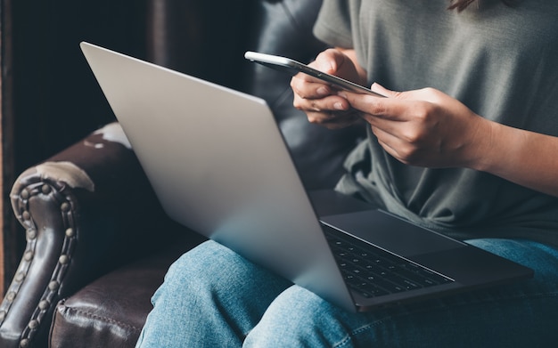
The overall length of the smartphone located at (307, 70) works out to 124 millimeters.
A straight line from the laptop trackpad located at (391, 233) to the laptop located at (270, 199) would be 227 millimeters long.
The depth of the laptop located at (270, 199) is 944 millimeters.
In this photo, of the laptop trackpad located at (391, 233) and the smartphone located at (307, 70), the one closer to the camera is the smartphone.
